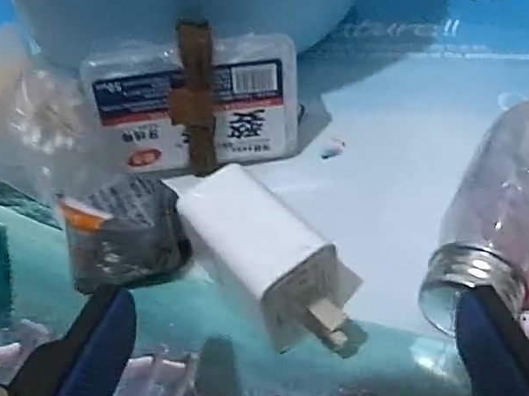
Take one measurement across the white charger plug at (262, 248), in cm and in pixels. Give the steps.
True size ≈ 6.6 cm
Edge pixels: (201, 180), (347, 344)
Size in the image = sqrt((347 - 201)^2 + (344 - 180)^2) = 220 px
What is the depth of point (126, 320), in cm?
10.2
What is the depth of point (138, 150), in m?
0.202
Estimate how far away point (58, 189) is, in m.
0.181
